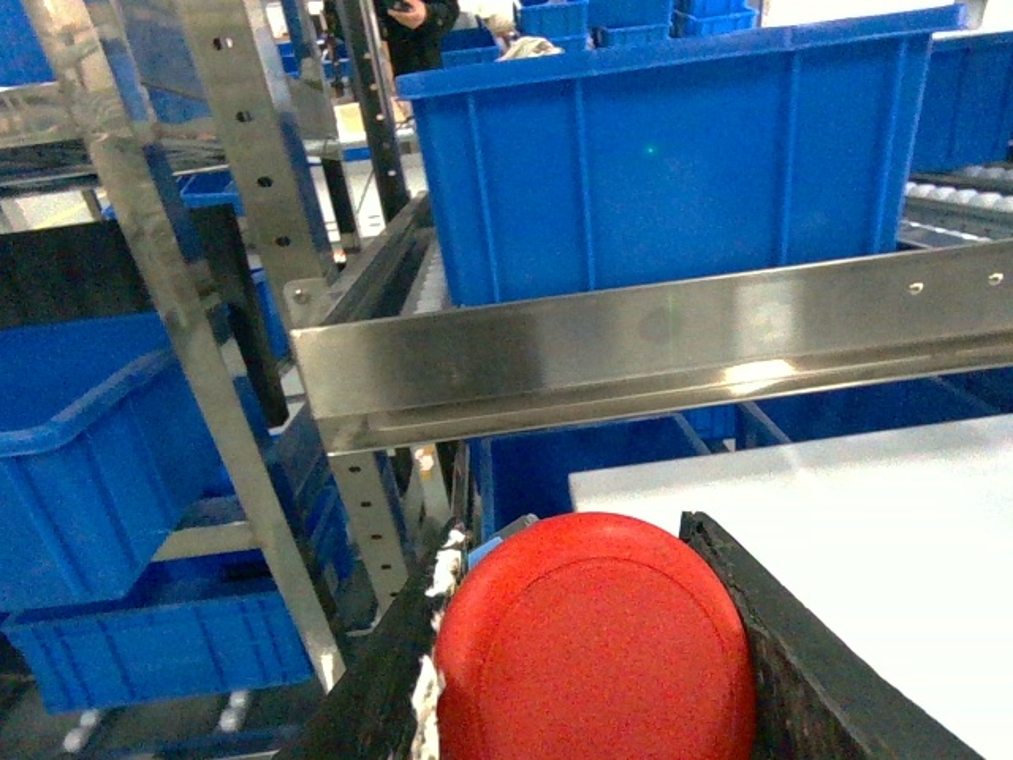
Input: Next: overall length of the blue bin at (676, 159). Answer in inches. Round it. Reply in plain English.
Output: The actual length of the blue bin at (676, 159) is close to 13 inches.
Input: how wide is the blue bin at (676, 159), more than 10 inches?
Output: No
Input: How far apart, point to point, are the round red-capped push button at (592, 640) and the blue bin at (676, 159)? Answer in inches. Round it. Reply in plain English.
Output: The round red-capped push button at (592, 640) and the blue bin at (676, 159) sit about 16 inches from each other.
